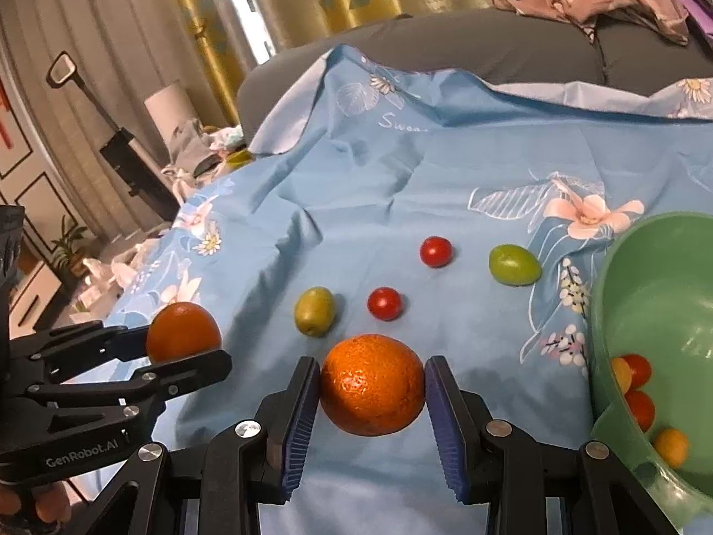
> How far into the scene is the orange fruit at (372, 375), counting from the camera (metres)?
0.110
> Does the bright red tomato at (385, 303) fit in 0.04 m of space side to side?
Yep.
> Quick one: depth of the bright red tomato at (385, 303) (metres)?
0.269
